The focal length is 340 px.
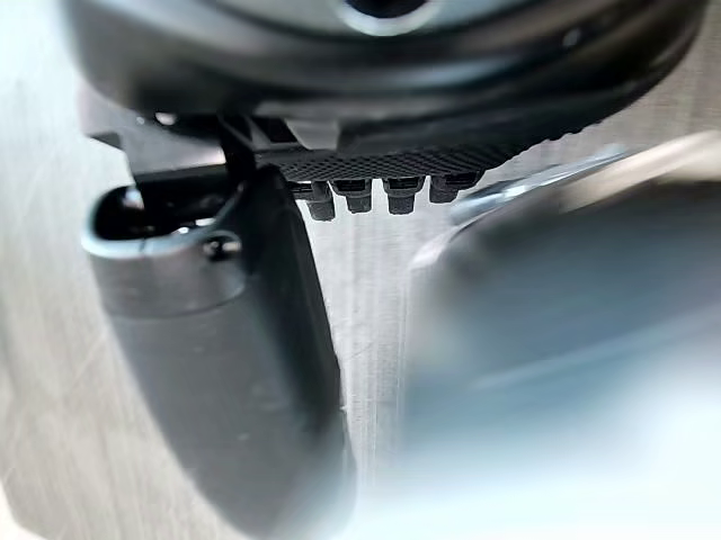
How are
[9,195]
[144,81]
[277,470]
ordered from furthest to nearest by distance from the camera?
[9,195] > [277,470] > [144,81]

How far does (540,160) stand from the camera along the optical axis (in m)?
0.613

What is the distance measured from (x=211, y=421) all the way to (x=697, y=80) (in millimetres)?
823

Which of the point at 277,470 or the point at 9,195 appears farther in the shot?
the point at 9,195

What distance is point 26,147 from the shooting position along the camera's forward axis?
3.086ft

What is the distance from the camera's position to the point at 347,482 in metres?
0.080

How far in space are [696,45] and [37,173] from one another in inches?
60.28

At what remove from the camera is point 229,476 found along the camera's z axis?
68mm

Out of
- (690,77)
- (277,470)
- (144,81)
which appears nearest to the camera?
(144,81)

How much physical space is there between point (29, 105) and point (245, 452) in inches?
52.41

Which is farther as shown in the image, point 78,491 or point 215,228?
point 78,491

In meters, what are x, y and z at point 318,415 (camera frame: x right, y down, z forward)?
(-0.010, 0.029, 0.070)

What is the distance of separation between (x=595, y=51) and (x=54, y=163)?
4.218 feet

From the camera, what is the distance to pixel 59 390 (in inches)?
44.04

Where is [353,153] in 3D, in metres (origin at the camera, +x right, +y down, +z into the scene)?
(-0.003, -0.023, 0.063)

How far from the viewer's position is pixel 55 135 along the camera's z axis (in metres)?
0.906

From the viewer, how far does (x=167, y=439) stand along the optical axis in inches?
2.58

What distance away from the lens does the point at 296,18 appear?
4.0 cm

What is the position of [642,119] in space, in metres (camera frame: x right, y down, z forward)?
(0.468, -0.266, 0.572)

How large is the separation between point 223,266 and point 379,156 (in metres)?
0.037

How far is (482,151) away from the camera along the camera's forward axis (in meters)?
0.065

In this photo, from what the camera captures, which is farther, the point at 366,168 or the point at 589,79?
the point at 366,168

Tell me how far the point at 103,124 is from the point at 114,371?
128.0 centimetres
